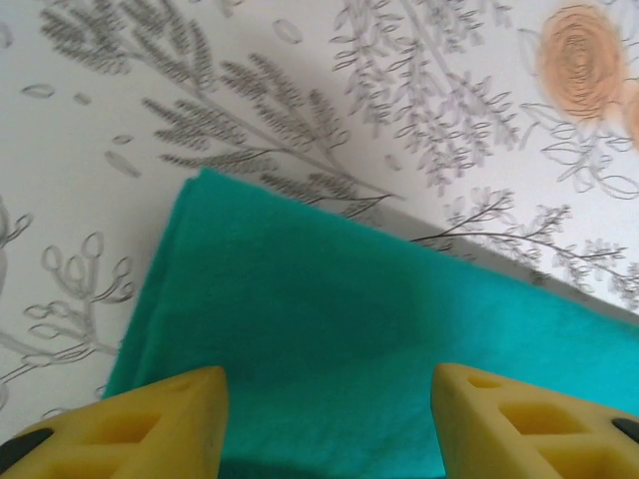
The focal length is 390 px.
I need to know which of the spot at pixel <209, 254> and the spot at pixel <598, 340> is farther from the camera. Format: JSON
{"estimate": "spot at pixel <598, 340>"}
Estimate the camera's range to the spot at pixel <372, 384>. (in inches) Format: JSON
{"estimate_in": 4.5}
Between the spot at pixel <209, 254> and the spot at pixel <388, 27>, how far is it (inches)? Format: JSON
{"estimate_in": 3.3}
